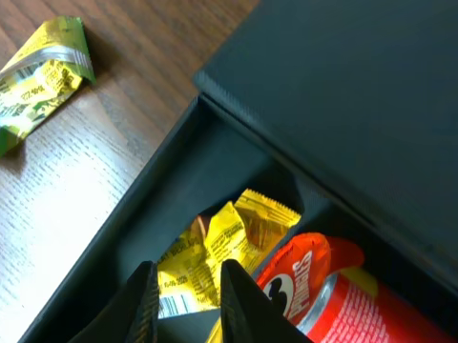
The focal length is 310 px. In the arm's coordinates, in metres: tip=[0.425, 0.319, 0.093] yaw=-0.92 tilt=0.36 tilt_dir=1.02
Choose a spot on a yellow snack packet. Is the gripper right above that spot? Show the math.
Yellow snack packet: at (250, 224)
Spot straight below the gripper: (206, 214)
Error right in the image ≈ 0.024 m
Error up in the image ≈ 0.000 m
Image right, in the arm's axes = (cos(yaw), sin(yaw)) = (cos(-0.92), sin(-0.92)) = (0.606, -0.796)
Image up, in the arm's axes = (-sin(yaw), cos(yaw)) = (0.796, 0.606)
Move = error right × image right + error up × image up = 0.024 × (0.606, -0.796) + 0.000 × (0.796, 0.606) = (0.015, -0.019) m
Goal = tip + move = (0.425, 0.319) + (0.015, -0.019) = (0.440, 0.300) m
Length of the move = √(0.015² + (-0.019)²) = 0.024 m
Lined up (within 0.02 m)? 0.024 ≥ 0.02, so no
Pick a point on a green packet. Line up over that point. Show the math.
Green packet: at (28, 90)
Spot straight below the gripper: (206, 214)
Error right in the image ≈ -0.097 m
Error up in the image ≈ 0.071 m
Image right, in the arm's axes = (cos(yaw), sin(yaw)) = (cos(-0.92), sin(-0.92)) = (0.606, -0.796)
Image up, in the arm's axes = (-sin(yaw), cos(yaw)) = (0.796, 0.606)
Move = error right × image right + error up × image up = -0.097 × (0.606, -0.796) + 0.071 × (0.796, 0.606) = (-0.002, 0.120) m
Goal = tip + move = (0.425, 0.319) + (-0.002, 0.120) = (0.423, 0.439) m
Length of the move = √((-0.002)² + 0.120²) = 0.120 m
Already lined up (within 0.02 m)? 0.120 ≥ 0.02, so no
